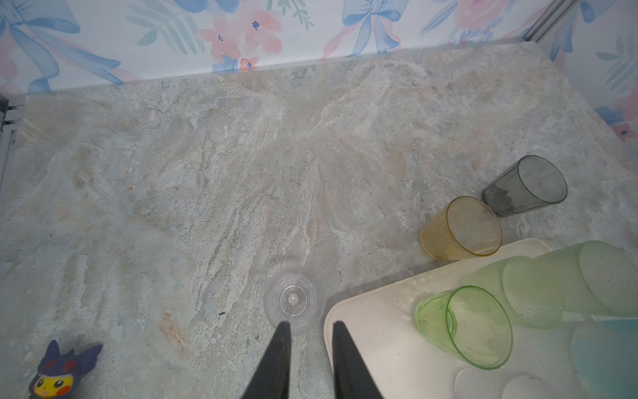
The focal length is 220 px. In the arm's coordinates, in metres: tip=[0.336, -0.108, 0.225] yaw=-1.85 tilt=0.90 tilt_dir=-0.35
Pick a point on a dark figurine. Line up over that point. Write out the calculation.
Dark figurine: at (60, 369)
Where the gripper would land: (297, 321)
Gap right in the picture ≈ -0.239 m
Gap up in the picture ≈ -0.040 m
Picture right, in the arm's axes = (cos(yaw), sin(yaw)) = (cos(-1.85), sin(-1.85)) = (-0.276, -0.961)
Picture up, in the arm's axes = (-sin(yaw), cos(yaw)) = (0.961, -0.276)
Move = gap right × picture right + gap up × picture up = -0.239 × (-0.276, -0.961) + (-0.040) × (0.961, -0.276) = (0.028, 0.241) m
Target = tip + move = (0.336, -0.108) + (0.028, 0.241) = (0.364, 0.133) m
Distance to move = √(0.028² + 0.241²) = 0.243 m
Lined up to begin with (within 0.02 m)? 0.243 ≥ 0.02, so no
